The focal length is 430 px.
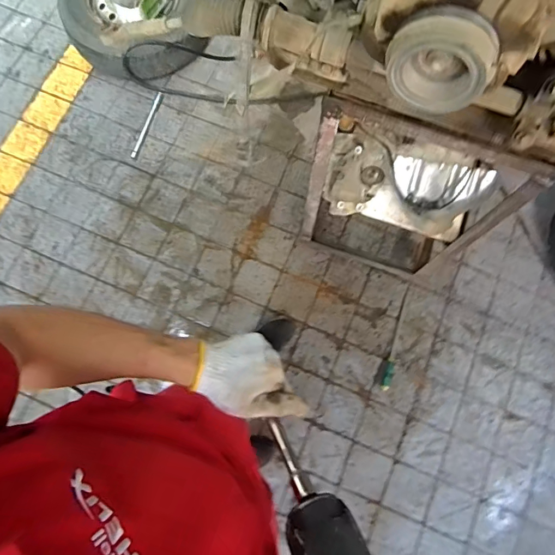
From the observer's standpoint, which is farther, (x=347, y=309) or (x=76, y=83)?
(x=76, y=83)

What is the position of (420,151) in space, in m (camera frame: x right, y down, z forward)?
(0.444, -0.390, 1.340)

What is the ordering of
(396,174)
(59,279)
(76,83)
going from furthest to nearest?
(76,83) → (59,279) → (396,174)

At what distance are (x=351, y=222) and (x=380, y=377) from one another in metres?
0.608

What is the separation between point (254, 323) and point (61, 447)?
1.329m

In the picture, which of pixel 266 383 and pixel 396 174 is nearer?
pixel 266 383

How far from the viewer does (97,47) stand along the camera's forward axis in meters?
1.838

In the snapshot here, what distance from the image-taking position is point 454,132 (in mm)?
823

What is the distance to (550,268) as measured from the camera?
1.709 m

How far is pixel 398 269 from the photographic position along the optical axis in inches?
65.53

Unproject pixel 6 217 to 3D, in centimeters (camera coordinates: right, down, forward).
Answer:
(-107.6, -23.9, 171.1)

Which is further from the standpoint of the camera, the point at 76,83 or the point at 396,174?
the point at 76,83

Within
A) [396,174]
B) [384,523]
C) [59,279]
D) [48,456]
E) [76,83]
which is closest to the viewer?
[48,456]

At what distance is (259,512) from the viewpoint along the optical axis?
1.784 ft

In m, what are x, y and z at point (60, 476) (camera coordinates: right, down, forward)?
(-0.131, 0.121, 0.261)

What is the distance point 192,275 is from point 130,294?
24.2 cm

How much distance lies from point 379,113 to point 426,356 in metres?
1.027

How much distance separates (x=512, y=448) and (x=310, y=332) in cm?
81.3

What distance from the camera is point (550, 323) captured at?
5.365ft

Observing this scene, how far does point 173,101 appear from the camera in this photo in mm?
1840

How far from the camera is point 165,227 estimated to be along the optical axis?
67.08 inches

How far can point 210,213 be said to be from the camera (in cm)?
172.9

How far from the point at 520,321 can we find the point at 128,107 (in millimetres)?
1806
